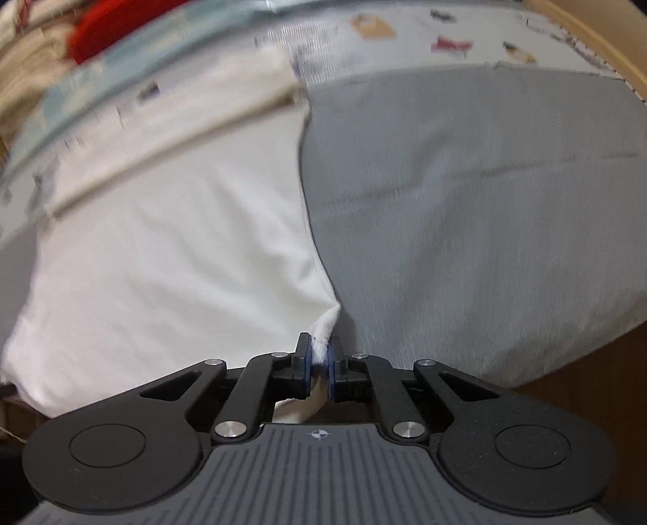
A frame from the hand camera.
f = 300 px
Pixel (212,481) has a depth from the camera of 4.2 centimeters.
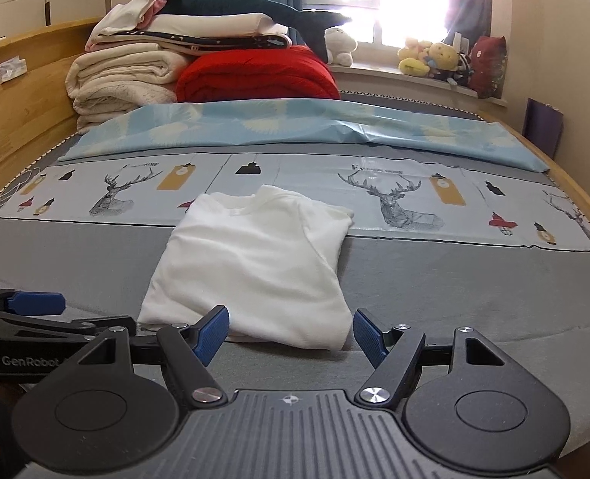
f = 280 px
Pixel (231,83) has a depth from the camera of 81.3 centimeters.
